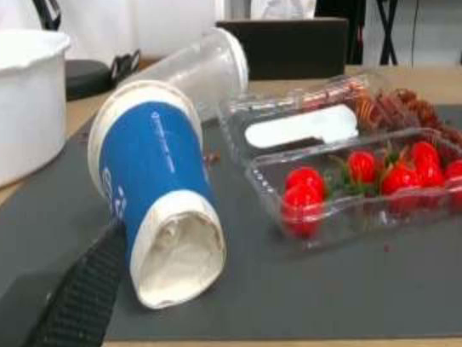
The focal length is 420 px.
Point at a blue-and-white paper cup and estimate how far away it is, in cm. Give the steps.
Location: (146, 163)
Endpoints: (109, 203), (208, 182)
Size in pixels = sqrt((208 - 109)**2 + (203 - 182)**2) = 101 px
Physical size ~ 6.7 cm
Depth = focal length * physical size / size in pixels = 420 * 6.7 / 101 = 27.9 cm
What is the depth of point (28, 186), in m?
0.406
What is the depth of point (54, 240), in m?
0.328
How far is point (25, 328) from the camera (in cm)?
7.7
